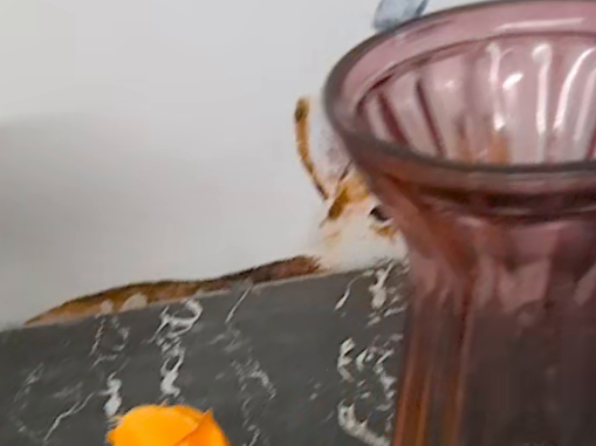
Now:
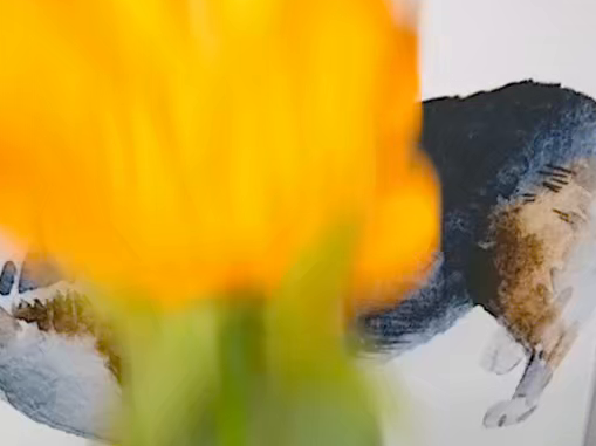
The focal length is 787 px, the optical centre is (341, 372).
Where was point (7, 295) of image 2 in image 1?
out of view
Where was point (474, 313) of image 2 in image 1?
out of view
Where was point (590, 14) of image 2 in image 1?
out of view
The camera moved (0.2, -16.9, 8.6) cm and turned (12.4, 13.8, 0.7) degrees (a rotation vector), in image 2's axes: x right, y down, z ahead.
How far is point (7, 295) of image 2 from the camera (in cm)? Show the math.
Match in image 1: out of view, so can't triangulate
Depth ≈ 33.4 cm
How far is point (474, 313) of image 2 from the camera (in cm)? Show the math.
Match in image 1: out of view, so can't triangulate
Depth ≈ 40.3 cm
